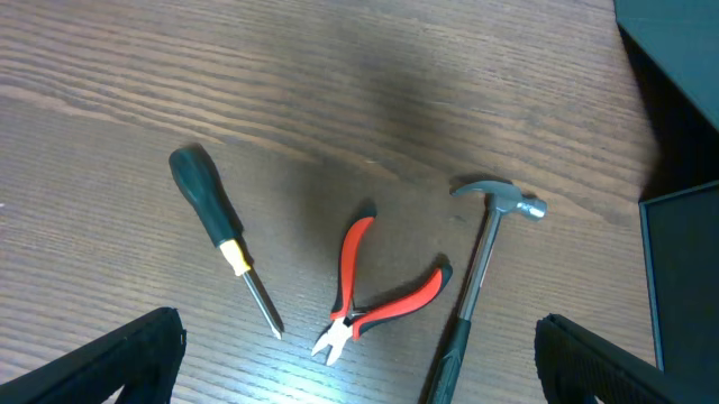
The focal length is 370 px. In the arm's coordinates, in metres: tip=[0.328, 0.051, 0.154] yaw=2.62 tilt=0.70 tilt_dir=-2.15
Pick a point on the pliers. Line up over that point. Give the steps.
Pliers: at (351, 323)
Going straight down, the gripper lands at: (347, 307)
Error right in the picture ≈ 0.002 m
Error up in the picture ≈ -0.010 m
Picture right, in the arm's axes = (cos(yaw), sin(yaw)) = (cos(2.62), sin(2.62)) = (-0.867, 0.498)
Picture up, in the arm's axes = (-sin(yaw), cos(yaw)) = (-0.498, -0.867)
Move = error right * picture right + error up * picture up = 0.002 * (-0.867, 0.498) + (-0.010) * (-0.498, -0.867) = (0.003, 0.010) m
New position = tip + move = (0.328, 0.051) + (0.003, 0.010) = (0.331, 0.061) m
Length of the move = sqrt(0.003^2 + 0.010^2) = 0.010 m
Lined up already (within 0.02 m)? 0.010 < 0.02, so yes
